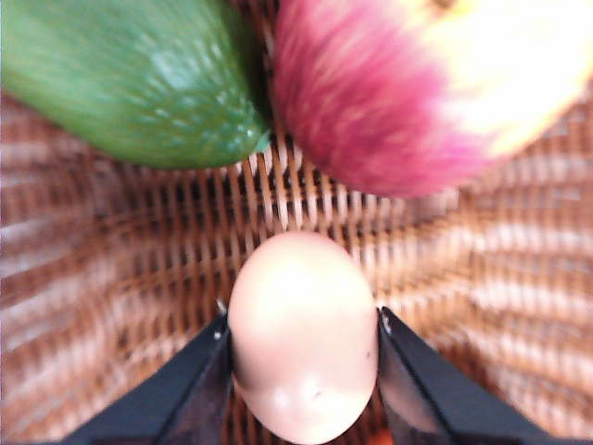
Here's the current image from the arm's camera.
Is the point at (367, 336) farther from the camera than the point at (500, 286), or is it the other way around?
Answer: The point at (500, 286).
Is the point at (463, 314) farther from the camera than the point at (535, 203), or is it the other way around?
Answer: The point at (463, 314).
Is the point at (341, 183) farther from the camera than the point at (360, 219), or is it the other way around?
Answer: The point at (360, 219).
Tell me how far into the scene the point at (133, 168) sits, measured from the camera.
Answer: About 14.3 centimetres.
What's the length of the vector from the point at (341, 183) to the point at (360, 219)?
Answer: About 3.9 centimetres.
